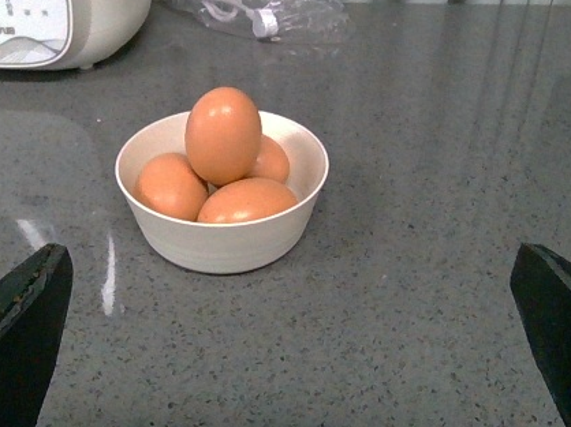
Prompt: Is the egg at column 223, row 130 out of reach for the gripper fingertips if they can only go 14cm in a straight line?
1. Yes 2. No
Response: 1

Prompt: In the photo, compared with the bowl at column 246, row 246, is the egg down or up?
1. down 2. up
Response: 2

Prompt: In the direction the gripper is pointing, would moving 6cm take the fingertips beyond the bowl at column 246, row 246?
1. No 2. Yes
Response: 1

